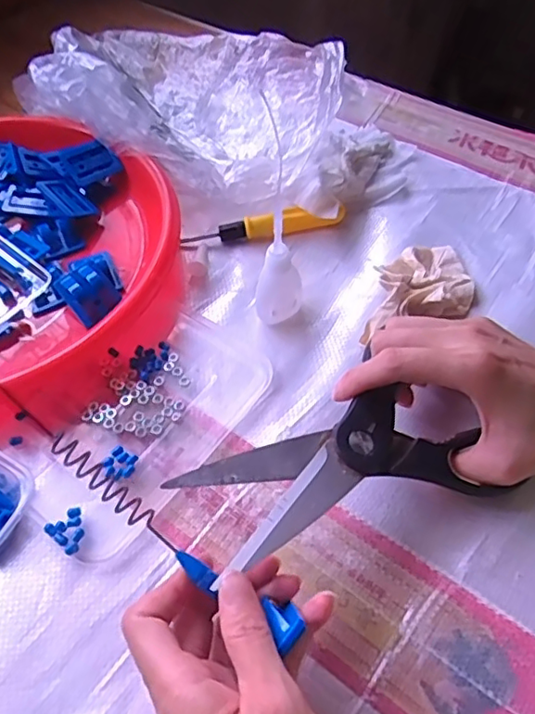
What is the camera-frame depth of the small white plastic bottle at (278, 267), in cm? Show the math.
Opposite edges: (278, 210), (278, 323)
True span across the line of sight ≈ 7.6 cm
Span in the image = 323 - 210 = 113 px
Focal length ≈ 590 px
Depth = focal length * true span / span in the image = 590 * 7.6 / 113 = 39.7 cm
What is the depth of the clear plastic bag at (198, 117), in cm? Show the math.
Opposite edges: (13, 83), (331, 124)
True span across the line of sight ≈ 27.7 cm
Span in the image = sqrt((331 - 13)^2 + (124 - 83)^2) = 321 px
Depth = focal length * true span / span in the image = 590 * 27.7 / 321 = 50.9 cm
